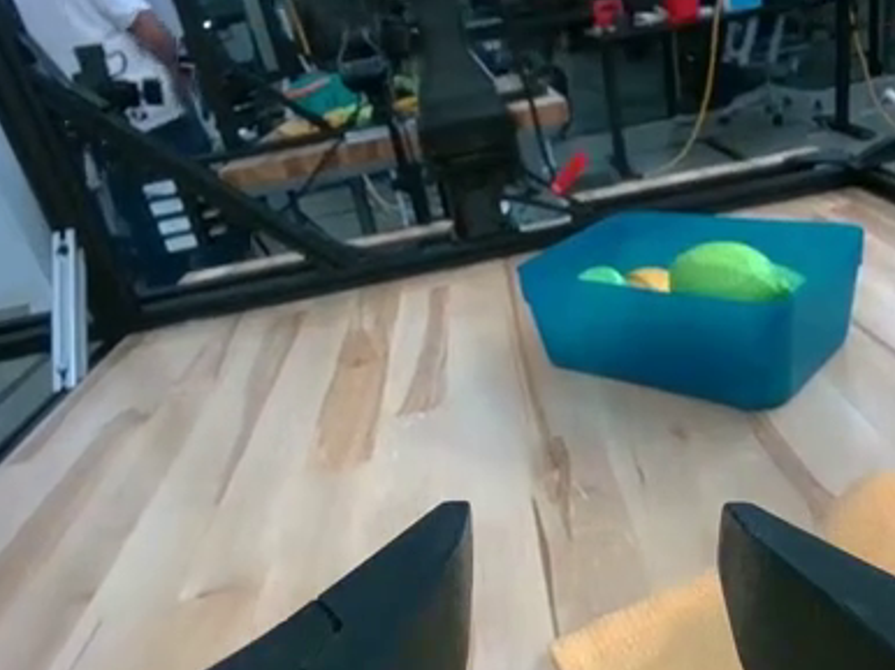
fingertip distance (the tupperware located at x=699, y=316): 30.9cm
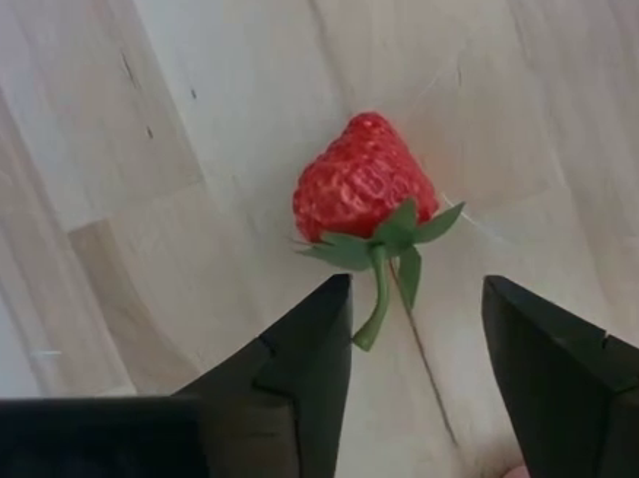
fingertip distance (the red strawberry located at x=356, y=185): 3.2cm
